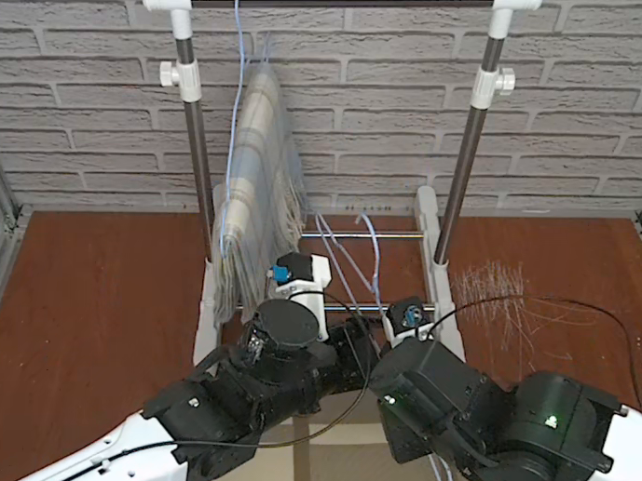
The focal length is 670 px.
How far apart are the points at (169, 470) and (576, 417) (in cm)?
30.0
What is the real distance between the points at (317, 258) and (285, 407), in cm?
16.0
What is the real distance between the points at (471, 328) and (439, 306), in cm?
6.7
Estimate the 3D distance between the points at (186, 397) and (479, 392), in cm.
23.7
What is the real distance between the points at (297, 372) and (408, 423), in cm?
10.1
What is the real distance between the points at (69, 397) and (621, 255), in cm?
94.7
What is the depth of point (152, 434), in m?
0.530
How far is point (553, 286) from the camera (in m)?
1.136
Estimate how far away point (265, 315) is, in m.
0.562
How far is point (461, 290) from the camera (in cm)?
112.7
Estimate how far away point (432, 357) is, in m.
0.511
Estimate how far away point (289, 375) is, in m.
0.563
